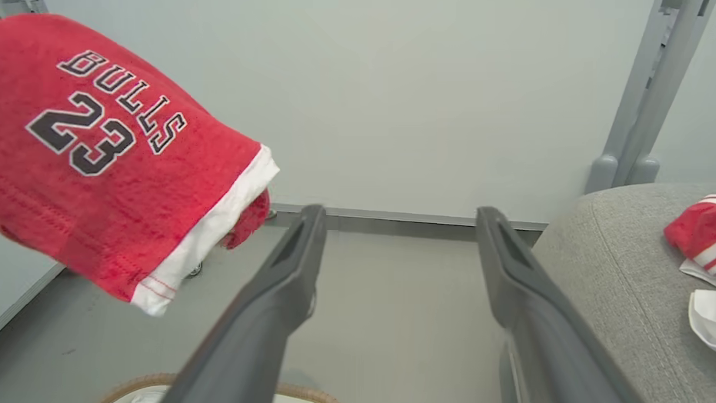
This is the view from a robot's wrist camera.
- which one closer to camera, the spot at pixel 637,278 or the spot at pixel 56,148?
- the spot at pixel 56,148
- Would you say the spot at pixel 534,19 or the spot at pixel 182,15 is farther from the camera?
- the spot at pixel 182,15
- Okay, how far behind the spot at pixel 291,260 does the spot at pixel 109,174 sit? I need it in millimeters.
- 104mm
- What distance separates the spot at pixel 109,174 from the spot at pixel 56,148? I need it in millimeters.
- 24mm
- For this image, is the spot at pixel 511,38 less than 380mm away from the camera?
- no
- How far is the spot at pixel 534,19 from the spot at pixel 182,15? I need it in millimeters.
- 545mm
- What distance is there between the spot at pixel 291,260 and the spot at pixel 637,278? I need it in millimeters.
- 305mm
